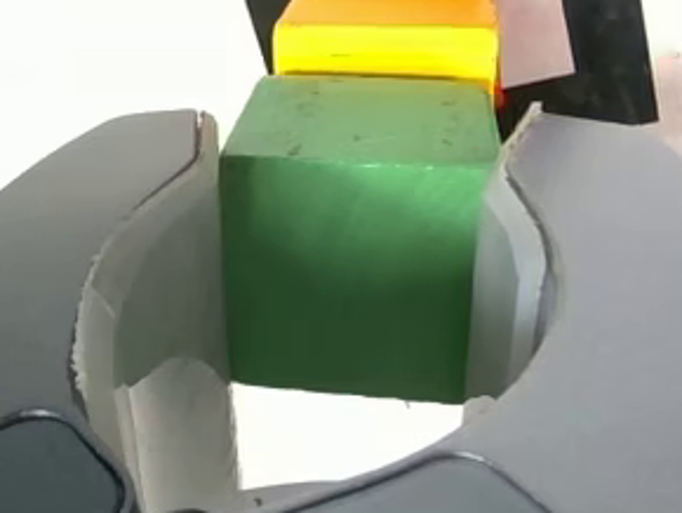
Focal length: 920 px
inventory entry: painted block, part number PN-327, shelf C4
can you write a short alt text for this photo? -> a grey gripper with a green block between its fingers and a yellow-orange block just behind it.
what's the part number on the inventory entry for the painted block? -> the part number listed is PN-327.
Is pixel x=321, y=252 at a shallower depth than pixel x=473, y=15? Return a boolean. -> True
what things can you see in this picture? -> there's a green block, a yellow-orange block, two grey gripper fingers, and some dark and pale pinkish patches on a bright white surface.
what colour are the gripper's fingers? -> mostly grey
Judging by depth only, is pixel x=283, y=222 nearer to the viewer than pixel x=252, y=455? Return a boolean. -> True
Now determine: pixel x=276, y=434 or the green cube near x=363, y=231, which is farther from the camera? -> Pixel x=276, y=434
